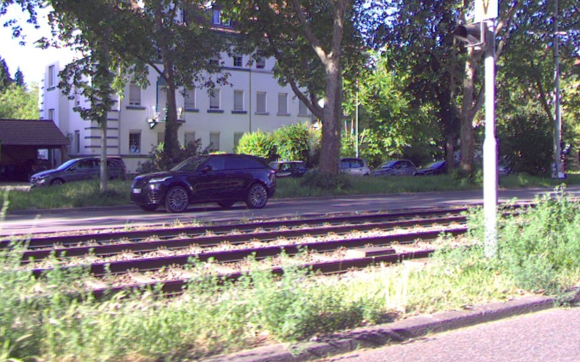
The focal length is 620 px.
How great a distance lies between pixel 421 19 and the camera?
4197cm

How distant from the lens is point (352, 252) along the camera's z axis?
9391 mm

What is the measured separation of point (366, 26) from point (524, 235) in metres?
34.7

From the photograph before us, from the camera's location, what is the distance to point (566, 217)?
8903 millimetres

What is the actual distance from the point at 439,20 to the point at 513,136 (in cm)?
962

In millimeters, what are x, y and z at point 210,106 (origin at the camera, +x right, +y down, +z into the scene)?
(-6134, -5505, 47102)

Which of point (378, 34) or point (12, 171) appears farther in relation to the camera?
point (12, 171)

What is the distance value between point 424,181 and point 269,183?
12.6 metres

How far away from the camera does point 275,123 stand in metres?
51.4

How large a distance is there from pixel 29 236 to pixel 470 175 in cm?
2602

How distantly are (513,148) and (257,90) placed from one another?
19186 mm

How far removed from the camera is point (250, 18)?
29286 millimetres

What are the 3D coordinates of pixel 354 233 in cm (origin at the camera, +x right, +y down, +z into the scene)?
(107, 87, 1100)

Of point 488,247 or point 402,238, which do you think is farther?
point 402,238

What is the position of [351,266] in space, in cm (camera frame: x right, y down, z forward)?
(80, 110, 865)

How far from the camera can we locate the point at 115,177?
23.0 metres

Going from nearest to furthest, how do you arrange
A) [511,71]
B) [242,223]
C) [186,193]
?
1. [242,223]
2. [186,193]
3. [511,71]

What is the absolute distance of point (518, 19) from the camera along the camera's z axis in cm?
4451

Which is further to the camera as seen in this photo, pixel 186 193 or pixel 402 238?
pixel 186 193

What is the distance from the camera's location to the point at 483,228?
706cm

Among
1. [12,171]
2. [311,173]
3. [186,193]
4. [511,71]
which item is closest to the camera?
[186,193]

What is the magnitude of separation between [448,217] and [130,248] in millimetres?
8275

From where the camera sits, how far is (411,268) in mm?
6976
